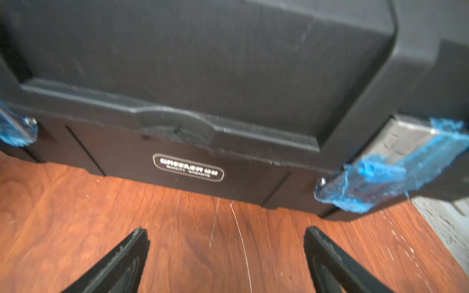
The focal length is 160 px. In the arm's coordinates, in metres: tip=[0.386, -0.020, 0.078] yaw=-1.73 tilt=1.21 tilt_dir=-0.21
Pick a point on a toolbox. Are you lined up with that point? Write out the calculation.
Toolbox: pixel (228, 63)
Spot straight below the gripper: (218, 261)
Offset right in the image ≈ -0.012 m, after correcting for the viewing angle (in raw pixels, the point is right of the landing spot)
Offset up in the image ≈ 0.050 m
Image right, in the arm's axes = (cos(yaw), sin(yaw)) = (cos(-1.73), sin(-1.73)) = (-0.159, -0.987)
Image up, in the arm's axes = (-sin(yaw), cos(yaw)) = (0.987, -0.159)
Move = offset right * image right + offset up * image up = -0.012 * (-0.159, -0.987) + 0.050 * (0.987, -0.159) = (0.051, 0.004) m
New position = tip + move = (0.386, -0.020) + (0.051, 0.004) = (0.437, -0.016) m
Length of the move = sqrt(0.051^2 + 0.004^2) = 0.051 m
Lined up (within 0.02 m)? 0.051 >= 0.02, so no
